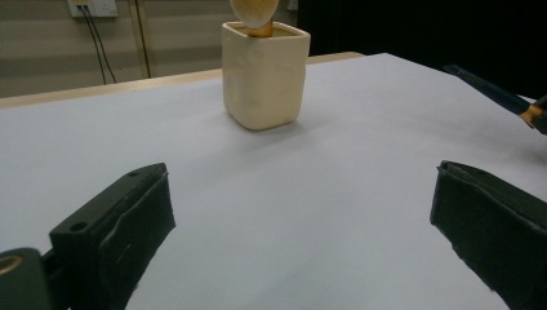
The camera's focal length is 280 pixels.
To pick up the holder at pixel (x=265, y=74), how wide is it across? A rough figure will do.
Roughly 0.10 meters.
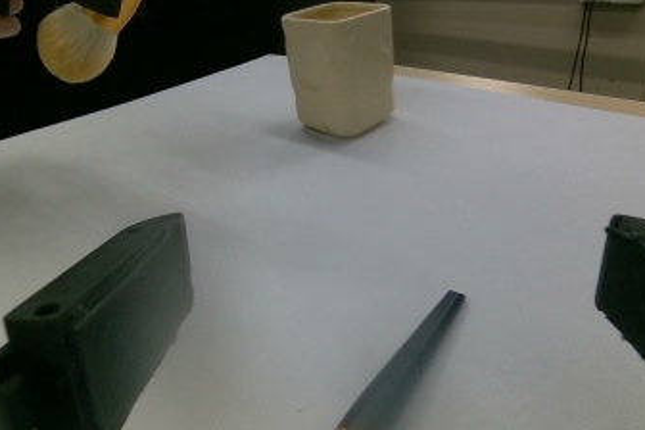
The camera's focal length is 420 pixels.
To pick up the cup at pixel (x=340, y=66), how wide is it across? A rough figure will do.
Roughly 0.10 meters.
